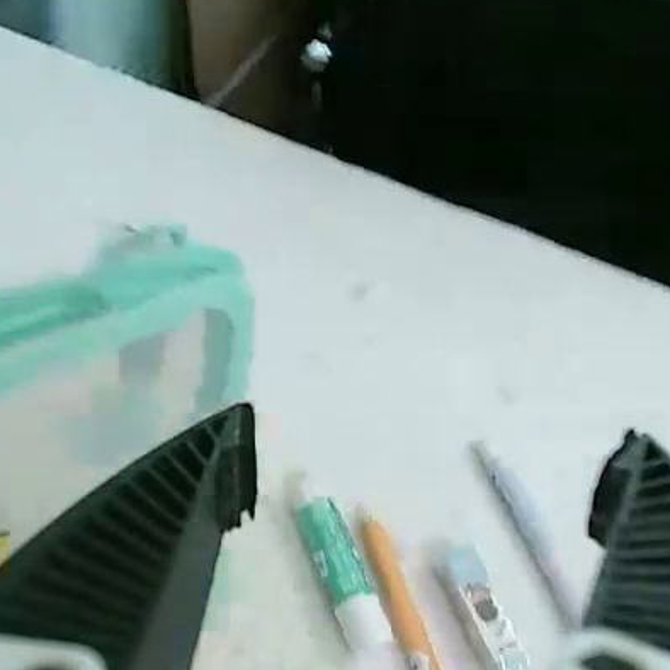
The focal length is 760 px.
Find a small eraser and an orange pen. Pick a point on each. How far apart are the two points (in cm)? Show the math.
Small eraser: at (465, 575), depth ≈ 35.2 cm
Orange pen: at (405, 618), depth ≈ 33.9 cm
Offset across the image ≈ 3.2 cm
Depth offset = 35.2 - 33.9 = 1.3 cm
Straight-line distance = sqrt(offset across the image^2 + depth offset^2) = sqrt(3.2^2 + 1.3^2) = 3.5 cm
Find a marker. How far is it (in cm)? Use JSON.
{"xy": [511, 492], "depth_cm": 39.2}
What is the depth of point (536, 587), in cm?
36.5
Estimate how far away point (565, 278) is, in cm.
49.5
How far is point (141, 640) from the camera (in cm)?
8.1
